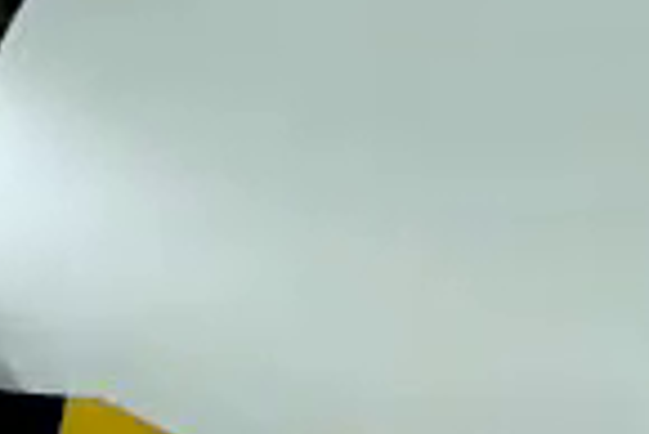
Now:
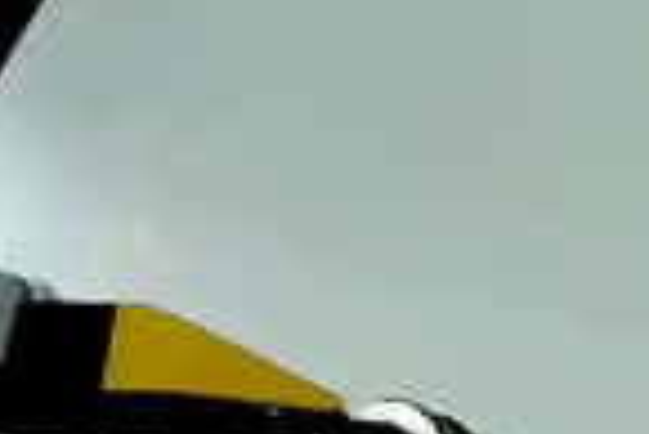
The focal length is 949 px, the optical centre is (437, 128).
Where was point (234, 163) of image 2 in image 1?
[212, 176]
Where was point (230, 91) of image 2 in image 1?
[210, 90]
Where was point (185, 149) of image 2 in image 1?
[163, 157]
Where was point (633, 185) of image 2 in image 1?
out of view
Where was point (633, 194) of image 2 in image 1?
out of view
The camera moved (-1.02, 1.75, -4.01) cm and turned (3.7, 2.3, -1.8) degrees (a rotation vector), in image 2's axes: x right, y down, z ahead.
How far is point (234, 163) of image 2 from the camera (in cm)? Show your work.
Match in image 1: (212, 176)
Lens distortion: small
With the camera's turn undone = (212, 176) rotated by (-3.7, -2.3, 1.8) degrees = (168, 231)
Disparity in y = 231 - 163 = 68 px
Pixels from centre = 231 - 128 = 103 px
Depth = (focal length * move down - pixels from centre * move ahead) / disparity = (949 * 1.75 - 103 * (-4.01)) / 68 = (1660.75 - (-413.03)) / 68 = 2073.78 / 68 = 30.5 cm
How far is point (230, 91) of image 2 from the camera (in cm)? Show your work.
Match in image 1: (210, 90)
Lens distortion: small
With the camera's turn undone = (210, 90) rotated by (-3.7, -2.3, 1.8) degrees = (170, 143)
Disparity in x = 170 - 230 = -60 px
Pixels from centre = 170 - 437 = -267 px
Depth = (focal length * move right - pixels from centre * move ahead) / disparity = (949 * (-1.02) - (-267) * (-4.01)) / (-60) = (-967.98 - 1070.67) / (-60) = -2038.65 / (-60) = 34.0 cm
